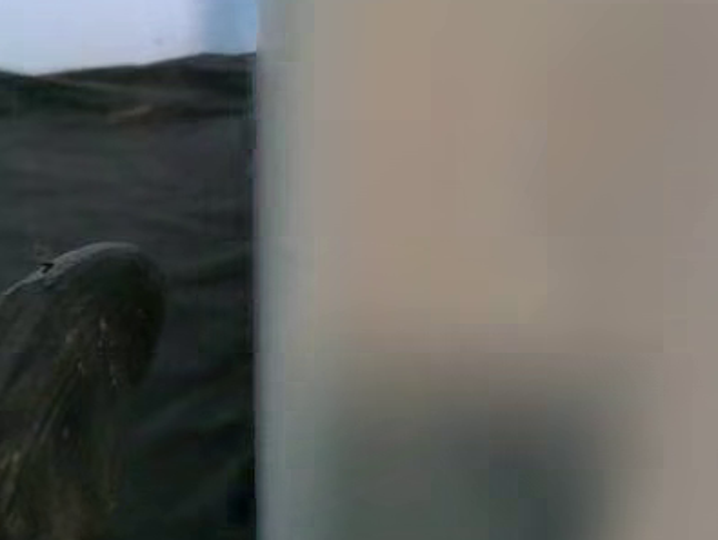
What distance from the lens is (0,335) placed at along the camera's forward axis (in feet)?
0.227

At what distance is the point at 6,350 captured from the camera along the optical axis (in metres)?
0.067

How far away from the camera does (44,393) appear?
66 millimetres

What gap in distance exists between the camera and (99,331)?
76 mm

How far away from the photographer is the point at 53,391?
6.7 cm
